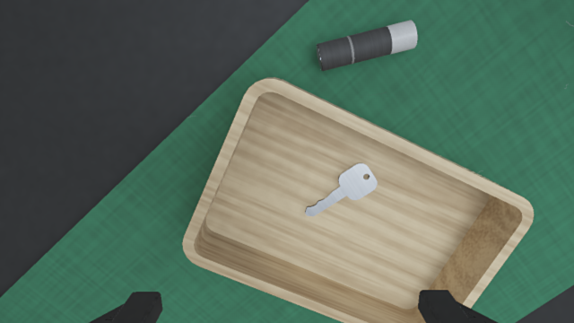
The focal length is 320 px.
### Depth ordering question: the tray @ 349,237 in front of the battery @ 367,45 relative to the camera?
No.

### In this image, is the key @ 347,187 over 10 centimetres away from the camera?
Yes.

### Tell which is farther away: the spot at 79,67 or the spot at 149,246.
The spot at 149,246, I'd say.

### need distance the battery @ 367,45 to the key @ 347,187
Roughly is fine.
About 8 centimetres, straight-line.

### Give me the range from the camera to the spot at 502,111. Roughly is fine.
About 19 centimetres.

### What distance is the spot at 386,4 from the camera at? Roughly is fine.
Its depth is about 17 centimetres.

### How far does the spot at 309,107 lie from the point of view of this shot? Roughly is fine.
Its depth is about 15 centimetres.

